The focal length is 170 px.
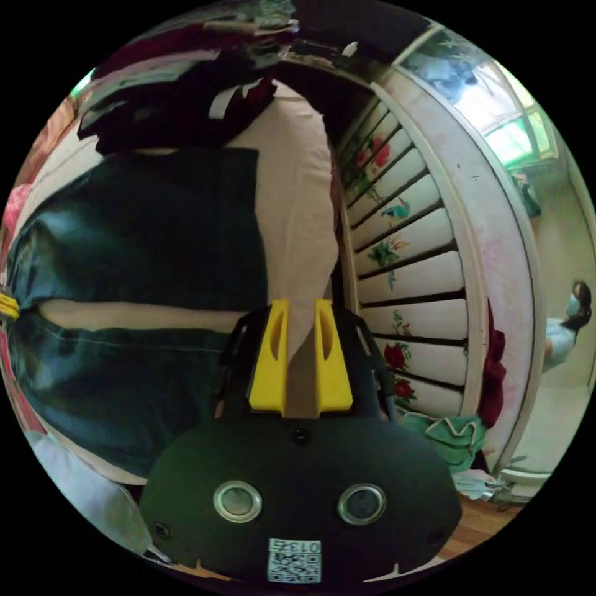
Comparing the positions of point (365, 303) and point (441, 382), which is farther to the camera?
point (365, 303)

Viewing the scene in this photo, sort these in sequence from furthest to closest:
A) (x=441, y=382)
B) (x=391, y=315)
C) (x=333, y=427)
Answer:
(x=391, y=315), (x=441, y=382), (x=333, y=427)

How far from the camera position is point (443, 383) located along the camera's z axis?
359 millimetres

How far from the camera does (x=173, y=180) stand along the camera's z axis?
166mm

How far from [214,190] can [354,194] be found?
757 mm

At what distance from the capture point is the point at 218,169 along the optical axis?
185 millimetres

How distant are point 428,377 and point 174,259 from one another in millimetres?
645

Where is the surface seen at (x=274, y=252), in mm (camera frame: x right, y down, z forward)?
(-32, -62, 208)

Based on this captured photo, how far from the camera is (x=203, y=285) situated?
17.5 cm

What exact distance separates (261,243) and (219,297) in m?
0.081

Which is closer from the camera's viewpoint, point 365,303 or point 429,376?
point 429,376

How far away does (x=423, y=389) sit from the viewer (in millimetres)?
414

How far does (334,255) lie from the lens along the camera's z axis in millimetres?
231

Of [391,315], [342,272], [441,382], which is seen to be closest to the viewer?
[441,382]

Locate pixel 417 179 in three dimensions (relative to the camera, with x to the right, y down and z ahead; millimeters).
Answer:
(372, -387, 389)

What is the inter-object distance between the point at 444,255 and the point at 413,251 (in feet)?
0.375

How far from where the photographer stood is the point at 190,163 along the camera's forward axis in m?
0.173

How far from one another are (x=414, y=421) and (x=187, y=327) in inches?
24.59

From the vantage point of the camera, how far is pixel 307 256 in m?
0.220

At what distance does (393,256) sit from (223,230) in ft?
1.838

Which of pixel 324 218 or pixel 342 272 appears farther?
pixel 342 272

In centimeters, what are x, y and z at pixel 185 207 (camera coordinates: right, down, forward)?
(-14.4, -11.9, 17.1)

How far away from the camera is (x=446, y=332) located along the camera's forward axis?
0.365 metres
